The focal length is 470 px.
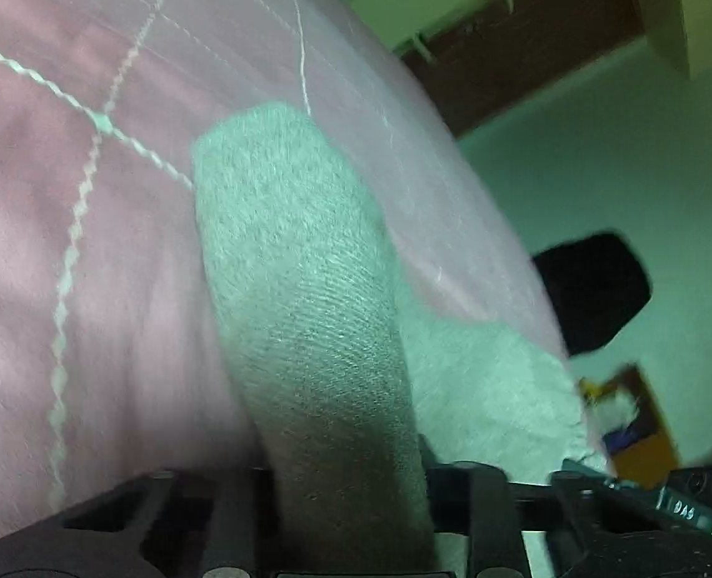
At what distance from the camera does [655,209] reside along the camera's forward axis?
2.28 metres

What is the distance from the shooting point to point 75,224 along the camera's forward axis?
0.398 ft

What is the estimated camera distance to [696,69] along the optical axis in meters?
2.21

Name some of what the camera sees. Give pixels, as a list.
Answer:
- folded grey pants (302,300)

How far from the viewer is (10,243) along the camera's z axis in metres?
0.10

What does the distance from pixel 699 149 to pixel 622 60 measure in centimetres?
88.0

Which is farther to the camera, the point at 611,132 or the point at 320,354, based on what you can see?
the point at 611,132

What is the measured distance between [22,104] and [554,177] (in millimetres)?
2995

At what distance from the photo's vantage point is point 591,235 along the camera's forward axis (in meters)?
2.49

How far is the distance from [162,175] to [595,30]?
3.24 metres

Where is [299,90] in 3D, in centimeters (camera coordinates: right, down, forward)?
(-4.9, -16.9, 37.5)

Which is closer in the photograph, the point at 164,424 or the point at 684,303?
the point at 164,424

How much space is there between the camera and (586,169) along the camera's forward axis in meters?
2.61

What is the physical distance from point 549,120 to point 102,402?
3.27 m

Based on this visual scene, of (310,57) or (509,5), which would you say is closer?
(310,57)

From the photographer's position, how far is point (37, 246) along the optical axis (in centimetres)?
10.6

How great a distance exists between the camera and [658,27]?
7.286 feet

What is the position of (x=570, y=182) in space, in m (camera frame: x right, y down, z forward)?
(1.313, -0.682, 2.650)
